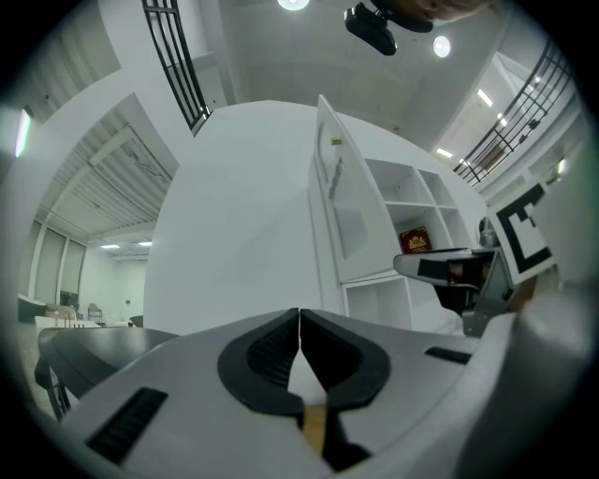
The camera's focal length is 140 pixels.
### please estimate depth for the spot at [213, 165]
Measure in cm.
100.0 centimetres

### what is distance of the spot at [213, 179] to the camera
Measure in cm.
93.9 centimetres

### From the camera's point of view, is the spot at [188, 198] or the spot at [292, 282] farther away?
the spot at [188, 198]

### The spot at [280, 254] or the spot at [179, 196]: which one is farther away from the camera?
the spot at [179, 196]

### Determine whether the spot at [196, 158] is located at a distance greater than 60 centimetres from the camera.
yes

